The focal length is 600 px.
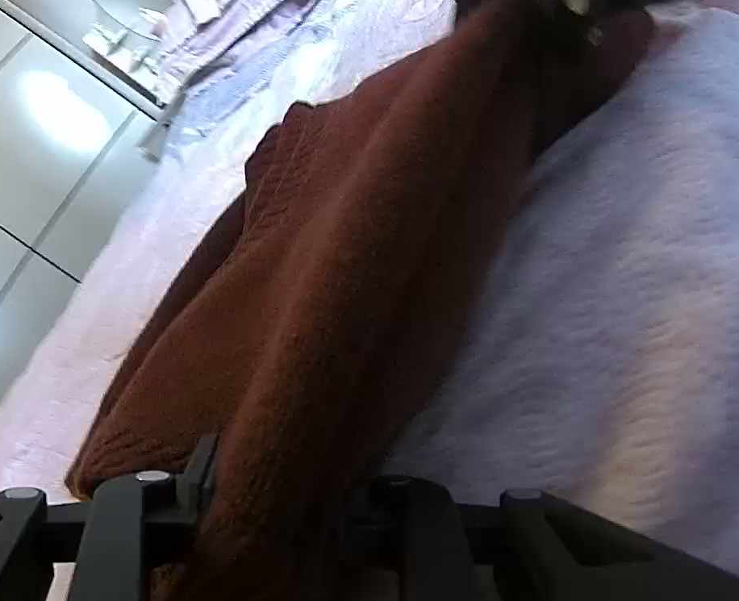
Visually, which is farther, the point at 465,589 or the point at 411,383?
the point at 411,383

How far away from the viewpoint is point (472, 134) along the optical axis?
0.152m

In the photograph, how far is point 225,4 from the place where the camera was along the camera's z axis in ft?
3.983

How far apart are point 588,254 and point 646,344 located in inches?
1.28

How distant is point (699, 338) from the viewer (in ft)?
0.398

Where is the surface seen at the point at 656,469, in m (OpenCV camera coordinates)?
(0.061, 0.034, 0.112)

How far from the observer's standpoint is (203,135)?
1214 millimetres

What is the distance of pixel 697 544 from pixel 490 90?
0.411ft

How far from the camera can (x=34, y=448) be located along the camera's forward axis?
0.627 m

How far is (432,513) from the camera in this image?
9.2 cm

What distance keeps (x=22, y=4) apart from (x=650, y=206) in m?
3.276

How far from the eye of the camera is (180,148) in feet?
4.388

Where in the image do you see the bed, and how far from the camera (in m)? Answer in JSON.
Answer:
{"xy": [691, 293], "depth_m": 0.128}

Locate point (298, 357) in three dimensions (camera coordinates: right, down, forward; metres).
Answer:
(-0.013, 0.011, 0.111)

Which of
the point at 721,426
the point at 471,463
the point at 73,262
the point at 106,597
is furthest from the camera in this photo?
the point at 73,262

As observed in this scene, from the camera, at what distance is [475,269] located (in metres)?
0.150

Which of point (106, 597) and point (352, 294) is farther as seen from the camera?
point (352, 294)

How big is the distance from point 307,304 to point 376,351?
0.056ft
